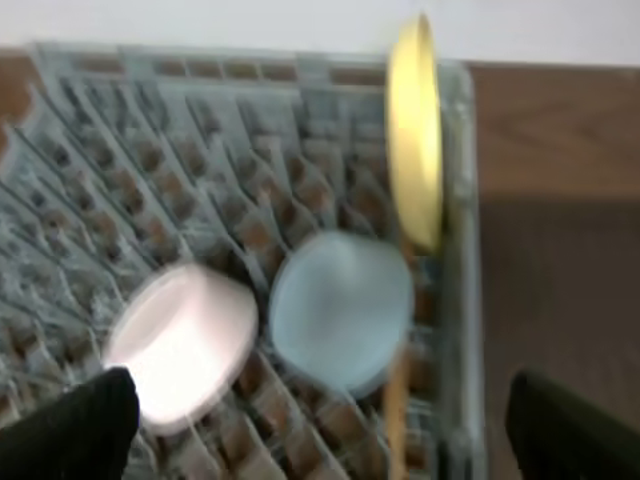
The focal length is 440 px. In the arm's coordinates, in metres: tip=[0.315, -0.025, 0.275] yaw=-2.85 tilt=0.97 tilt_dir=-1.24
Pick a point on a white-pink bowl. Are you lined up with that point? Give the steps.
White-pink bowl: pixel (182, 339)
Where the gripper would land if lowered vertically: (334, 458)
Offset right in the image ≈ -0.096 m
Offset up in the image ≈ 0.064 m
Image right, in the arm's axes = (cos(yaw), sin(yaw)) = (cos(-2.85), sin(-2.85)) = (-0.958, -0.287)
Image up, in the arm's axes = (-sin(yaw), cos(yaw)) = (0.287, -0.958)
Move = offset right × image right + offset up × image up = -0.096 × (-0.958, -0.287) + 0.064 × (0.287, -0.958) = (0.110, -0.034) m
Target = tip + move = (0.315, -0.025) + (0.110, -0.034) = (0.425, -0.059) m
Length of the move = √(0.110² + (-0.034)²) = 0.115 m
Lined up (within 0.02 m)? 0.115 ≥ 0.02, so no
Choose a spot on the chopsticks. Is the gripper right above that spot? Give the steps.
Chopsticks: pixel (396, 402)
Where the gripper would land if lowered vertically: (334, 458)
Offset right in the image ≈ 0.050 m
Offset up in the image ≈ 0.040 m
Image right, in the arm's axes = (cos(yaw), sin(yaw)) = (cos(-2.85), sin(-2.85)) = (-0.958, -0.287)
Image up, in the arm's axes = (-sin(yaw), cos(yaw)) = (0.287, -0.958)
Move = offset right × image right + offset up × image up = 0.050 × (-0.958, -0.287) + 0.040 × (0.287, -0.958) = (-0.036, -0.053) m
Target = tip + move = (0.315, -0.025) + (-0.036, -0.053) = (0.279, -0.078) m
Length of the move = √((-0.036)² + (-0.053)²) = 0.064 m
Lined up (within 0.02 m)? 0.064 ≥ 0.02, so no
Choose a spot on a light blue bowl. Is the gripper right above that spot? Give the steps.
Light blue bowl: pixel (343, 310)
Where the gripper would land if lowered vertically: (334, 458)
Offset right in the image ≈ 0.009 m
Offset up in the image ≈ 0.090 m
Image right, in the arm's axes = (cos(yaw), sin(yaw)) = (cos(-2.85), sin(-2.85)) = (-0.958, -0.287)
Image up, in the arm's axes = (-sin(yaw), cos(yaw)) = (0.287, -0.958)
Move = offset right × image right + offset up × image up = 0.009 × (-0.958, -0.287) + 0.090 × (0.287, -0.958) = (0.017, -0.089) m
Target = tip + move = (0.315, -0.025) + (0.017, -0.089) = (0.332, -0.114) m
Length of the move = √(0.017² + (-0.089)²) = 0.091 m
Lined up (within 0.02 m)? 0.091 ≥ 0.02, so no
